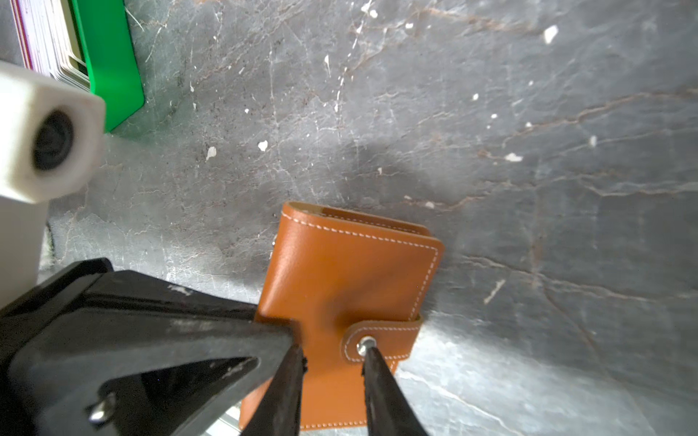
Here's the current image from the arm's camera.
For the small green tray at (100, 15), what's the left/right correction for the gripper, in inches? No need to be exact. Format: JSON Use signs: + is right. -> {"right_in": -7}
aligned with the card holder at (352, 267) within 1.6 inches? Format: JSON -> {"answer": true}
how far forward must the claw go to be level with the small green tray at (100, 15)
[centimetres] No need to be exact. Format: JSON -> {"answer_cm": 19}
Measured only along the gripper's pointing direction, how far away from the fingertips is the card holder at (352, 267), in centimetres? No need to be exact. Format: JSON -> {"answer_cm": 2}
